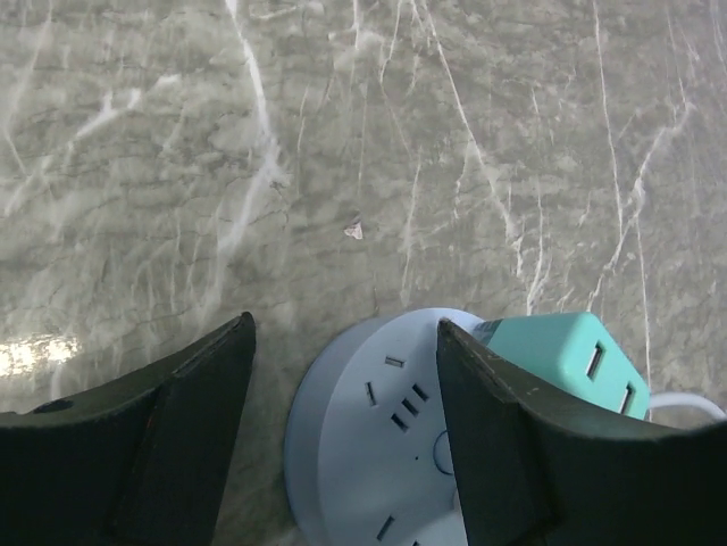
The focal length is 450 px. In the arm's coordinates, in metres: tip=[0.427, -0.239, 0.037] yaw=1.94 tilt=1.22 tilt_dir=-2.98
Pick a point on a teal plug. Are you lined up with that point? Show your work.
Teal plug: pixel (569, 349)
Spot straight below the gripper: (317, 336)
Offset right in the picture ≈ 0.040 m
Offset up in the picture ≈ -0.009 m
Picture right, in the arm's axes = (cos(yaw), sin(yaw)) = (cos(1.94), sin(1.94)) = (-0.361, 0.933)
Picture up, in the arm's axes = (-sin(yaw), cos(yaw)) = (-0.933, -0.361)
Move = offset right * picture right + offset up * picture up = 0.040 * (-0.361, 0.933) + (-0.009) * (-0.933, -0.361) = (-0.006, 0.041) m
Goal = tip + move = (0.427, -0.239) + (-0.006, 0.041) = (0.421, -0.198) m
Length of the move = sqrt((-0.006)^2 + 0.041^2) = 0.041 m
Lined up (within 0.02 m)? 0.041 >= 0.02, so no
